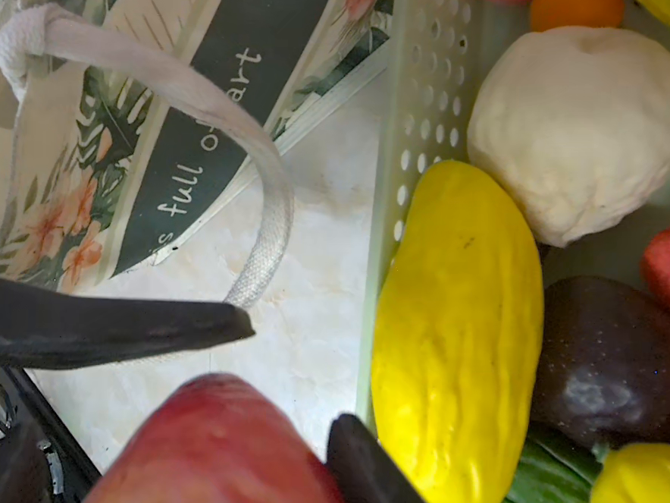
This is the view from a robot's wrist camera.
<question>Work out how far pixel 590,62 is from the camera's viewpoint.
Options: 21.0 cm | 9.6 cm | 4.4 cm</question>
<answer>21.0 cm</answer>
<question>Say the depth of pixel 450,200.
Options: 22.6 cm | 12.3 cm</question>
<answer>22.6 cm</answer>
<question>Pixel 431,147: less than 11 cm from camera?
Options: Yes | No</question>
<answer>No</answer>
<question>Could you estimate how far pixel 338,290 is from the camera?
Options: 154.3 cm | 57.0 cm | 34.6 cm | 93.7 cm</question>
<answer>34.6 cm</answer>
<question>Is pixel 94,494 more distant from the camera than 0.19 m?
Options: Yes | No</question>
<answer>No</answer>
